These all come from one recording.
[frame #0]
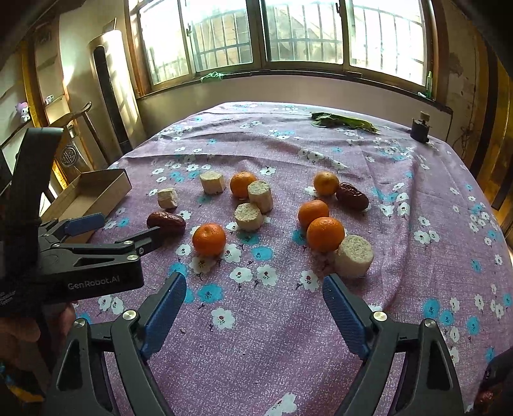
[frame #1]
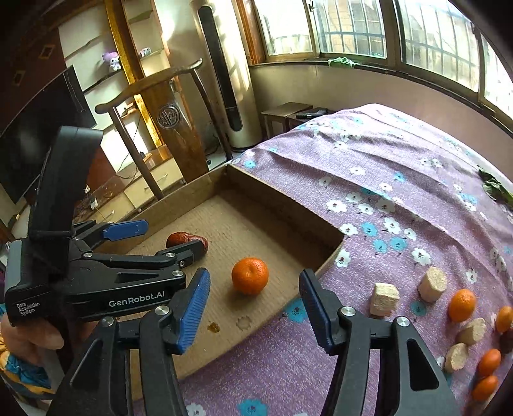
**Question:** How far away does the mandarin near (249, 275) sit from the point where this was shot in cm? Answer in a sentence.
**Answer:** Looking through the camera, the mandarin near (249, 275) is about 16.8 centimetres away.

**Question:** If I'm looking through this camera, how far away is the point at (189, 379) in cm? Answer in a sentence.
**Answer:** The camera sees the point at (189, 379) at a depth of 13.3 centimetres.

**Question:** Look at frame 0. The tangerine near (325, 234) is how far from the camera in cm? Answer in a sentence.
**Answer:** The camera is separated from the tangerine near (325, 234) by 16.7 centimetres.

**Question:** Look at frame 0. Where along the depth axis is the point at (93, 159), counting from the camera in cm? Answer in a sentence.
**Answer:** The point at (93, 159) lies at roughly 148.5 centimetres from the camera.

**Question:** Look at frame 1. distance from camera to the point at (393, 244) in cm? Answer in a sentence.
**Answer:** In camera coordinates, the point at (393, 244) has a depth of 18.6 centimetres.

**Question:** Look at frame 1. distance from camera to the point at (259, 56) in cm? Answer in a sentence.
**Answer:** The range from the camera to the point at (259, 56) is 143.7 centimetres.

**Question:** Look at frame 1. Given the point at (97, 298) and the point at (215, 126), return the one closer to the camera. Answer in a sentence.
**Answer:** Weighing the point at (97, 298) against the point at (215, 126) for camera distance, the nearer is the point at (97, 298).

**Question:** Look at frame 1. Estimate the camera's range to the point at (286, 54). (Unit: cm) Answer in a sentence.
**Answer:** The image puts the point at (286, 54) at a depth of 129.1 centimetres.

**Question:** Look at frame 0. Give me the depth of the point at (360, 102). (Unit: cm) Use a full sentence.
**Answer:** The distance from the camera to the point at (360, 102) comes out to 93.0 centimetres.

